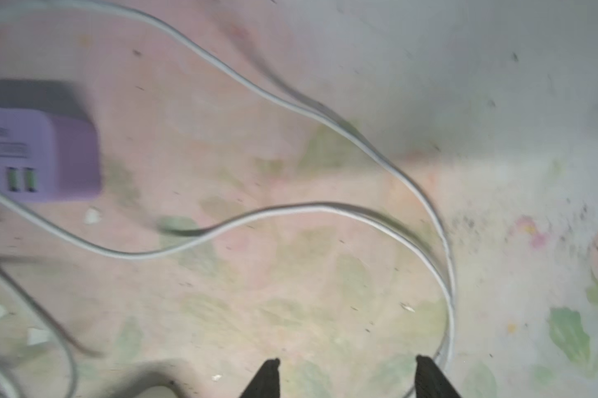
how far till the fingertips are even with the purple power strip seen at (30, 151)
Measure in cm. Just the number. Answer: 9.3
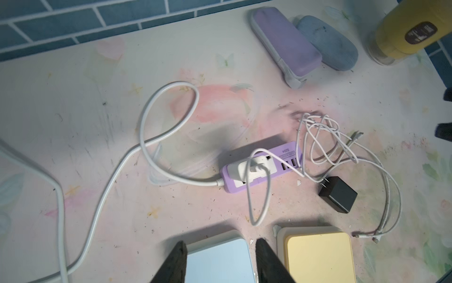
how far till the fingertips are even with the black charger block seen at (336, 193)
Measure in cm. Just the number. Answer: 17.6
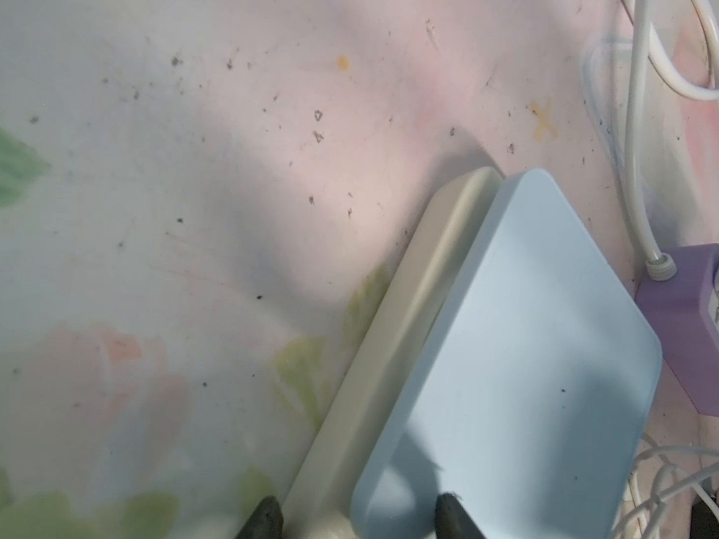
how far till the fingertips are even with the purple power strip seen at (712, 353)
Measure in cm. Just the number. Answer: 11.4
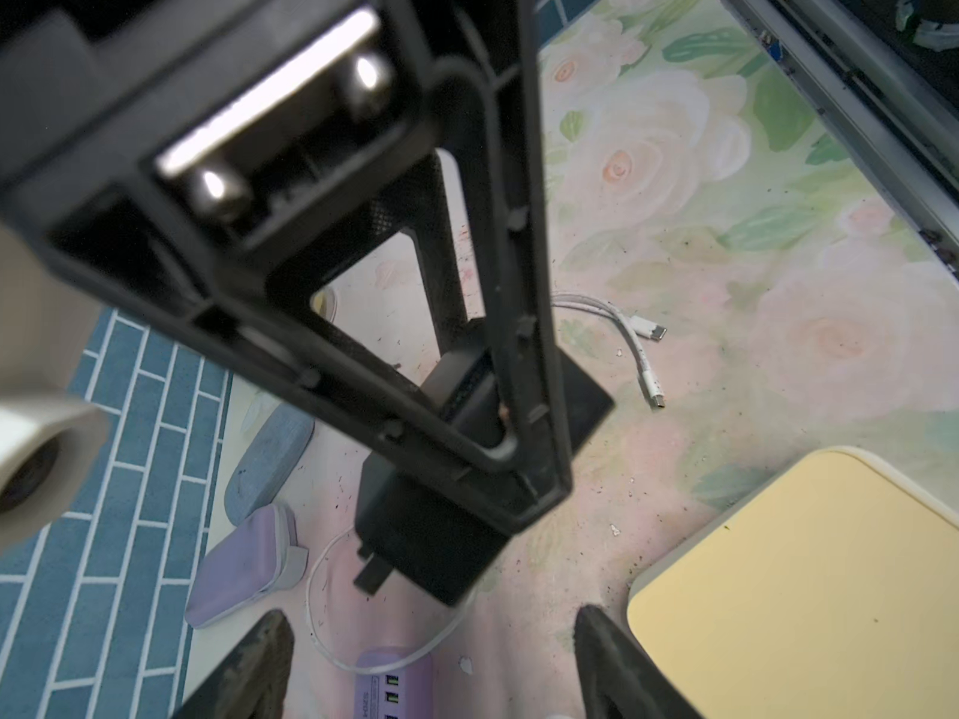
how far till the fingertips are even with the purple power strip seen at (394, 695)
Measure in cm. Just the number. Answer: 9.7
